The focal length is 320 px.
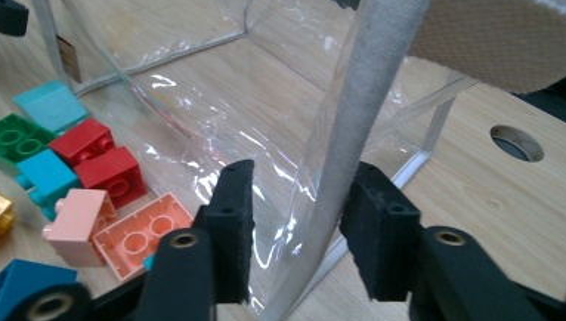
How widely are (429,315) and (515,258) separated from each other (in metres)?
0.209

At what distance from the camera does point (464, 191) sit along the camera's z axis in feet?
0.864

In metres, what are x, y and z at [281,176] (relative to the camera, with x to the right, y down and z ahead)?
(-0.001, 0.012, 0.241)

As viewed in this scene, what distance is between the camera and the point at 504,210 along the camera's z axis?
0.257m

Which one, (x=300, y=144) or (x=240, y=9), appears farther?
(x=240, y=9)

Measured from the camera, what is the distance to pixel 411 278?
0.076 m

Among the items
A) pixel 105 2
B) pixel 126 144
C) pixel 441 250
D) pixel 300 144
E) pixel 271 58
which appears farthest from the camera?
pixel 105 2

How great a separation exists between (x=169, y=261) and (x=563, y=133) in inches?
16.62

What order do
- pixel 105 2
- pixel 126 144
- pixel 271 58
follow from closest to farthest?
pixel 126 144, pixel 271 58, pixel 105 2

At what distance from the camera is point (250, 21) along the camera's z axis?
15.57 inches

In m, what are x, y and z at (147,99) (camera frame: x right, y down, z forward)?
(-0.117, -0.052, 0.271)

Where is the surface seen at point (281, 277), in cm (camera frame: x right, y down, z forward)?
(-0.1, 6.8, 18.6)

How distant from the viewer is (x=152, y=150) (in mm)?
239

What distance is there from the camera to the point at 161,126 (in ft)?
0.843

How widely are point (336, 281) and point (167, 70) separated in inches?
9.50

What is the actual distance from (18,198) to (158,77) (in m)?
0.151

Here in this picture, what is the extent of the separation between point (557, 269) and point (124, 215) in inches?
11.60

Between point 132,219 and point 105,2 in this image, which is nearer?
point 132,219

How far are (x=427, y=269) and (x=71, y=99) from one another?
0.794ft

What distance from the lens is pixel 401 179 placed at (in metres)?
0.255

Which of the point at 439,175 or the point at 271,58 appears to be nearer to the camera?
the point at 439,175

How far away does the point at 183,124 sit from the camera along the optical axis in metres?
0.261

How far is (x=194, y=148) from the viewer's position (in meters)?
0.246
